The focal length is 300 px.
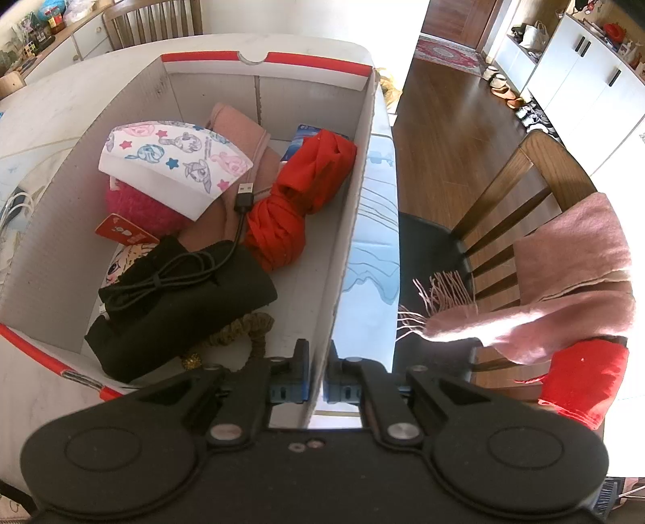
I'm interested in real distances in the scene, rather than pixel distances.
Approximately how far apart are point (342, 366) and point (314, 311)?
0.421ft

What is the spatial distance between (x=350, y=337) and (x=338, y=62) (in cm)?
22.5

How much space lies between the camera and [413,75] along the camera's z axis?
5.381ft

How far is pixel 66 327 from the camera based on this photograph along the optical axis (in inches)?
6.94

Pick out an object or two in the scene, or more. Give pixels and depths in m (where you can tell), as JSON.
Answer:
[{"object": "black cable", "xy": [169, 278]}, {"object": "scrunchie", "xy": [242, 331], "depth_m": 0.189}, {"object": "wooden chair", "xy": [536, 193]}, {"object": "pink cloth", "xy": [242, 133], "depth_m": 0.239}, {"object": "pink fringed scarf", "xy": [564, 282], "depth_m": 0.322}, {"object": "cartoon-print mask", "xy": [177, 161], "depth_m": 0.175}]

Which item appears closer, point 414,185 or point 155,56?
point 155,56

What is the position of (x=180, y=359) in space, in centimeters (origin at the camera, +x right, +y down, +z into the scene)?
(-9.9, 6.0, 19.7)

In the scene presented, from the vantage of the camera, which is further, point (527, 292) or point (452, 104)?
point (452, 104)

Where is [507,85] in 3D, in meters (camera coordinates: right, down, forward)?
(1.499, -1.499, 1.645)

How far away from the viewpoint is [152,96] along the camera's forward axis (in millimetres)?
223

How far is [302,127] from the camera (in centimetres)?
26.8

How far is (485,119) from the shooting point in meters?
1.537

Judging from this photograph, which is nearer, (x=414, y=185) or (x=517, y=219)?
(x=517, y=219)

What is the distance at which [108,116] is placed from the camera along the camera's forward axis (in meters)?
0.178

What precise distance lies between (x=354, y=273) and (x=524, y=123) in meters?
2.218

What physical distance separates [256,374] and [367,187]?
23.7 centimetres

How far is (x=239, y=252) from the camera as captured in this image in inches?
7.74

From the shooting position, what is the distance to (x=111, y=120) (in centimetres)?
18.3
